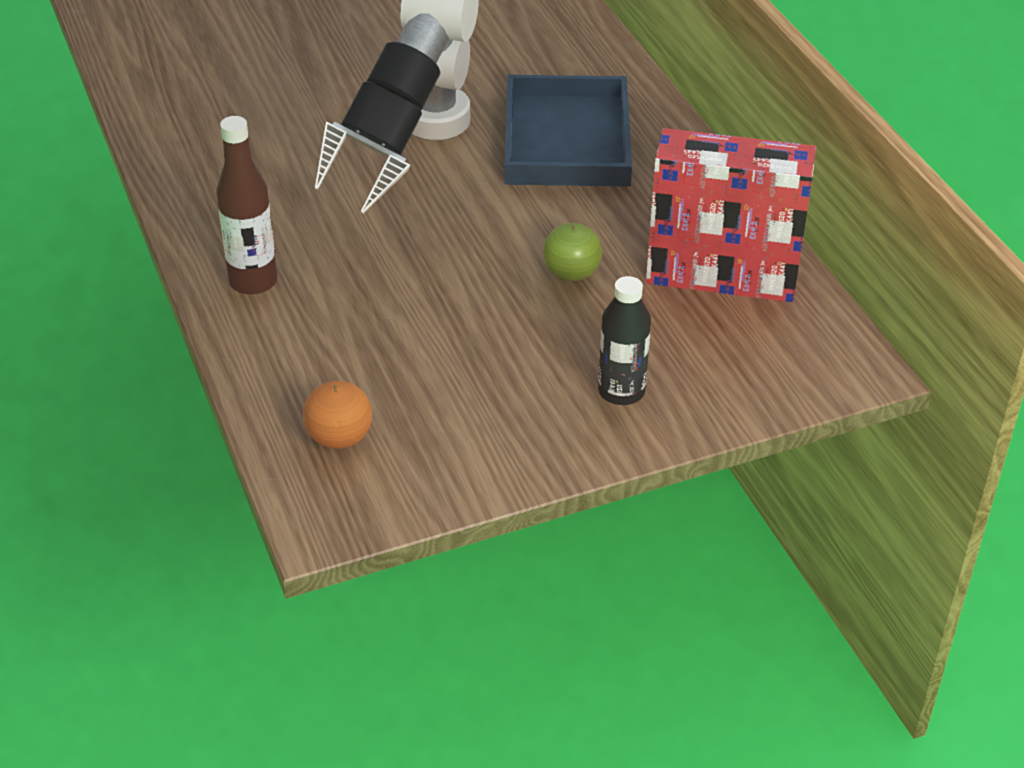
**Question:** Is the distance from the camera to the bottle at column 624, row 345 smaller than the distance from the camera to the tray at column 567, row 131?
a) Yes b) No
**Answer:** a) Yes

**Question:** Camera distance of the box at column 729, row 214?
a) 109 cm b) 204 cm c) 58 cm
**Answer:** b) 204 cm

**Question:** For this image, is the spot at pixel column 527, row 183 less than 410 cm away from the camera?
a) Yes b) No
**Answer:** a) Yes

